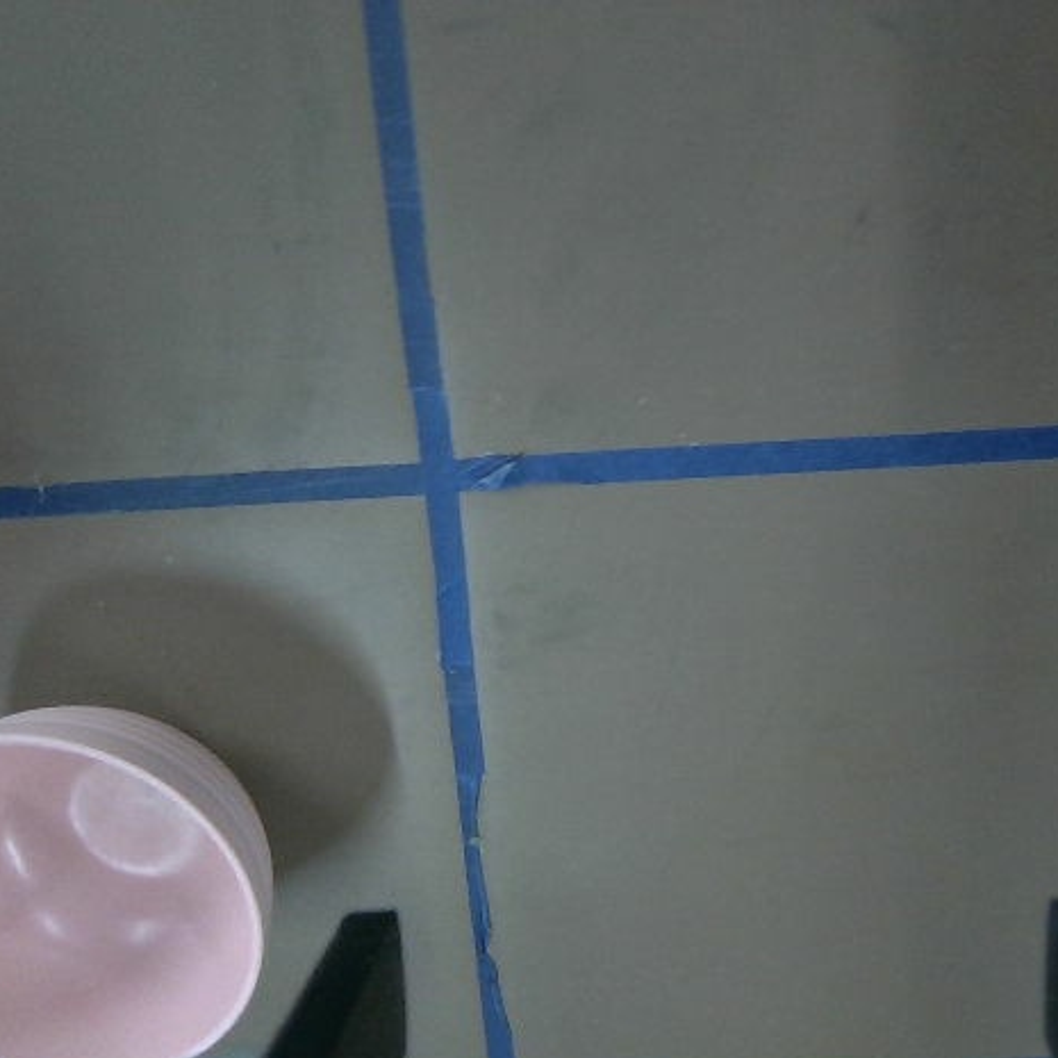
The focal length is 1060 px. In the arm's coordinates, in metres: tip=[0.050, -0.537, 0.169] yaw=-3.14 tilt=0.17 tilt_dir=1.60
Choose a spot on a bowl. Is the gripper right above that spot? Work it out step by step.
Bowl: pixel (92, 854)
Going straight down, the gripper lands at: (679, 592)
Offset right in the image ≈ -0.199 m
Offset up in the image ≈ -0.093 m
Image right, in the arm's axes = (cos(yaw), sin(yaw)) = (cos(-3.14), sin(-3.14)) = (-1.000, -0.002)
Image up, in the arm's axes = (-sin(yaw), cos(yaw)) = (0.002, -1.000)
Move = offset right · image right + offset up · image up = -0.199 · (-1.000, -0.002) + (-0.093) · (0.002, -1.000) = (0.199, 0.093) m
New position = tip + move = (0.050, -0.537) + (0.199, 0.093) = (0.249, -0.444) m
Length of the move = √(0.199² + 0.093²) = 0.220 m
Lined up (within 0.02 m)? 0.220 ≥ 0.02, so no
